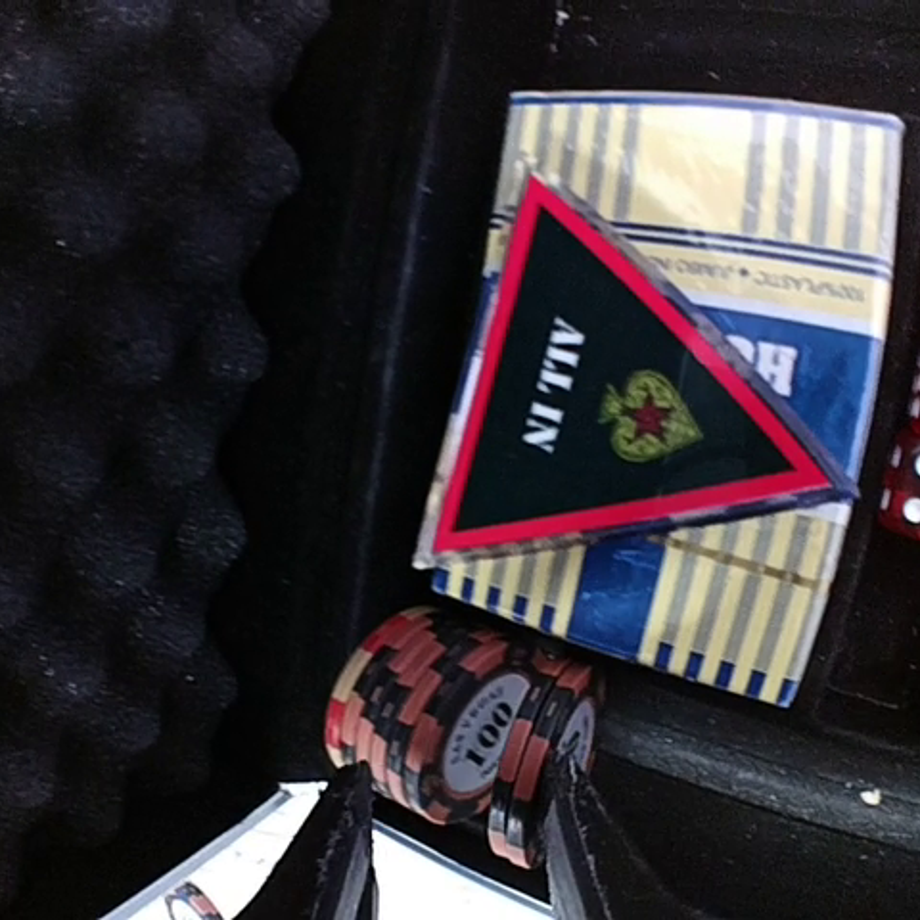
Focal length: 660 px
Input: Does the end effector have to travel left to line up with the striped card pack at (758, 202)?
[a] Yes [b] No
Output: [b]
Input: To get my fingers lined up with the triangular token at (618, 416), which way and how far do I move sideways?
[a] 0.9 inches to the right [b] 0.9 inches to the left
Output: [a]
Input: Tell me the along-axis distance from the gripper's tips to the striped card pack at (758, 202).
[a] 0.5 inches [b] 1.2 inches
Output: [b]
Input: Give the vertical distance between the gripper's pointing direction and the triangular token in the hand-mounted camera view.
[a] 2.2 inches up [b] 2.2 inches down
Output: [a]
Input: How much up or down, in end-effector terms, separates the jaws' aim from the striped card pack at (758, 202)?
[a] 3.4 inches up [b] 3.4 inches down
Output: [a]
